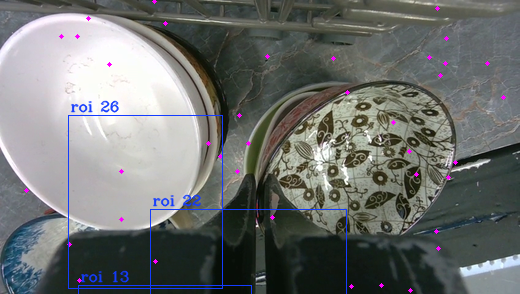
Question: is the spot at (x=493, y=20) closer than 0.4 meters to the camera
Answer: Yep.

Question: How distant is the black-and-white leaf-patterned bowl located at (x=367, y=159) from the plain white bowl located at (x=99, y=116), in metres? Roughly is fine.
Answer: 0.18

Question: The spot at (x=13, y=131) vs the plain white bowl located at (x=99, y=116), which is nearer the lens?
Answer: spot at (x=13, y=131)

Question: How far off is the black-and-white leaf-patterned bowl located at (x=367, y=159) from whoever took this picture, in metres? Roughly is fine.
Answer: 0.19

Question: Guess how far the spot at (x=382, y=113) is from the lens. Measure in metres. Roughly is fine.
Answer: 0.17

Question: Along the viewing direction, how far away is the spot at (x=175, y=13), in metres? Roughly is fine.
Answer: 0.21

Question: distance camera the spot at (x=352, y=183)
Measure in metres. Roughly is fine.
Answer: 0.19

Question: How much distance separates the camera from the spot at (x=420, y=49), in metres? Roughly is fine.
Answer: 0.21

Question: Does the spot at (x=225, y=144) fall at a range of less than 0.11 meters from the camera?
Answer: Nope.

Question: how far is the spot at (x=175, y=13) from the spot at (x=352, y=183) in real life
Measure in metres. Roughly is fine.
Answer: 0.19

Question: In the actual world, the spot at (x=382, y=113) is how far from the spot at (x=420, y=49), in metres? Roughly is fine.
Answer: 0.09

